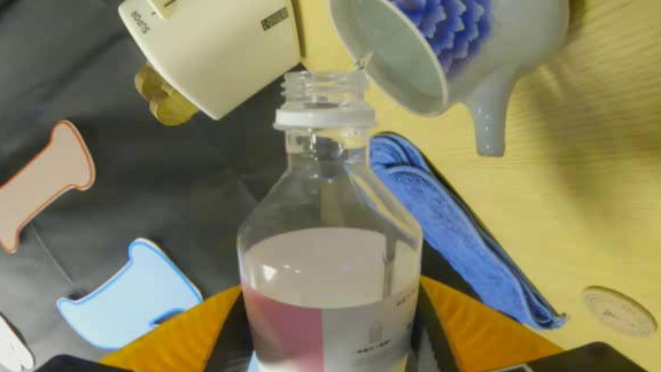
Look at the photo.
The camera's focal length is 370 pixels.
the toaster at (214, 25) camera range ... 298 mm.
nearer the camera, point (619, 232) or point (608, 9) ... Point (608, 9).
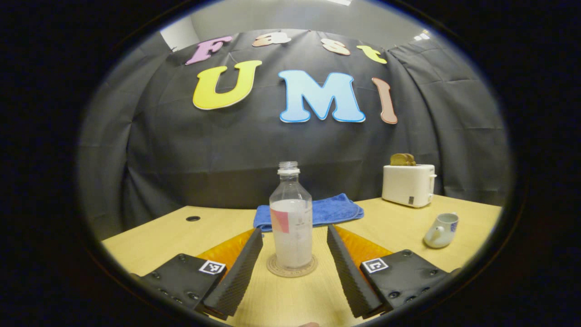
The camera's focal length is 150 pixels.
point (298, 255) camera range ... 198 mm.
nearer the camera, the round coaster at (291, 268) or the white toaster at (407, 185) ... The round coaster.
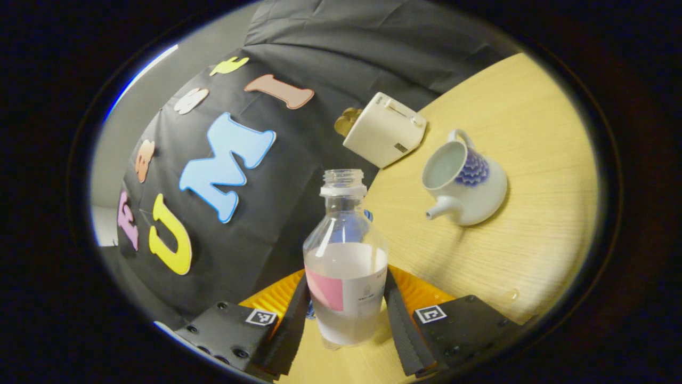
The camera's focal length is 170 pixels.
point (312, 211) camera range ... 540 mm.
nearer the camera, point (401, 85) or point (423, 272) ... Point (423, 272).
